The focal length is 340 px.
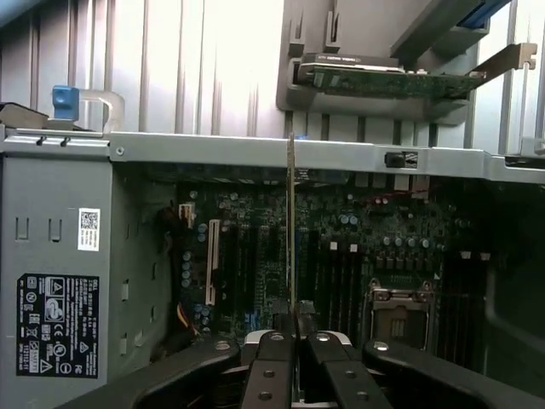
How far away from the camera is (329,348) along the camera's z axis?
101mm

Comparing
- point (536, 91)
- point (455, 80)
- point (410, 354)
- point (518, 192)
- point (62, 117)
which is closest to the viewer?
point (410, 354)

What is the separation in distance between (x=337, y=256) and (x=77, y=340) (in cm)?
23.9

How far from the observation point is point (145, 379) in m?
0.082

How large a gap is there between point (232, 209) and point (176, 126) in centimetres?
10.8

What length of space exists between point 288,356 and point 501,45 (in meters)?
0.428

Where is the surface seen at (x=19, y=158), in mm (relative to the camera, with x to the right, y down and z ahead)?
(-152, -31, 200)

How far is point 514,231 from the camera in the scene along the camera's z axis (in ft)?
1.049

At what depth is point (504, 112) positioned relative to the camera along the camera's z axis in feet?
1.204

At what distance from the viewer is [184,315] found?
317 mm

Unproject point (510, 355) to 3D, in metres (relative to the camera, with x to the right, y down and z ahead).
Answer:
(0.228, 0.140, 0.317)

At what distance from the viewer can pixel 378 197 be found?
0.345 meters

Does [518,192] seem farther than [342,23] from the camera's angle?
No

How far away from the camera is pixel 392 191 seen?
32.4cm

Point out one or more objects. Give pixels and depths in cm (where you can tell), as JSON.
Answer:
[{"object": "ram", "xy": [290, 221]}, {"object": "processor socket", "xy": [400, 310], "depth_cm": 35.1}]

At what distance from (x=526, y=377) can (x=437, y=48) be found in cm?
33.2

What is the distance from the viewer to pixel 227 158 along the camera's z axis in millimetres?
197
